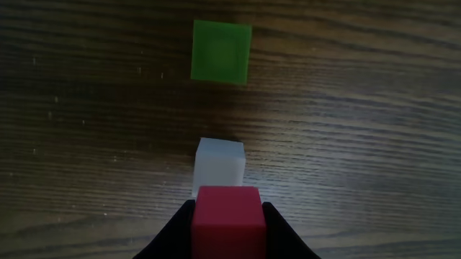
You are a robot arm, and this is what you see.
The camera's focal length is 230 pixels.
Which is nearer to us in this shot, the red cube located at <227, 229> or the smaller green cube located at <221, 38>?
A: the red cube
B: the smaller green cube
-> A: the red cube
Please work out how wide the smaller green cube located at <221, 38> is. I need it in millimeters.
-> 25 mm
